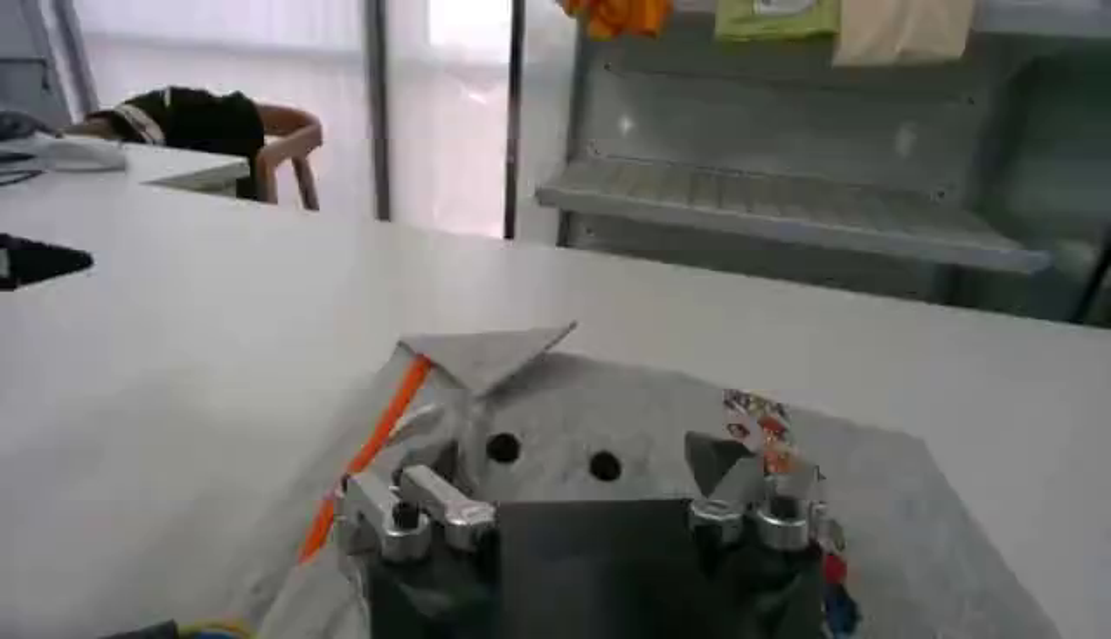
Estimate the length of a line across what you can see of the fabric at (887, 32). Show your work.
Real size ≈ 18.3 cm
Opposite edges: (841, 32), (967, 32)
Size in the image = 967 − 841 = 126 px
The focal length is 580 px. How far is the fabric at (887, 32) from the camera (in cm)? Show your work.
Distance = focal length × real size / size in the image = 580 × 18.3 / 126 = 84.2 cm
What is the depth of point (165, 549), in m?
0.225
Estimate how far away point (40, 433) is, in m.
0.281
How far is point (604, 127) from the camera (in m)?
1.421
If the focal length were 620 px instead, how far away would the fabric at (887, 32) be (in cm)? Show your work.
Distance = focal length × real size / size in the image = 620 × 18.3 / 126 = 90.0 cm
